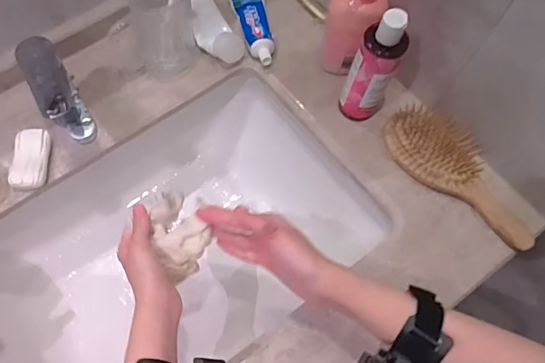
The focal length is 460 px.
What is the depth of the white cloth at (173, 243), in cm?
49.3
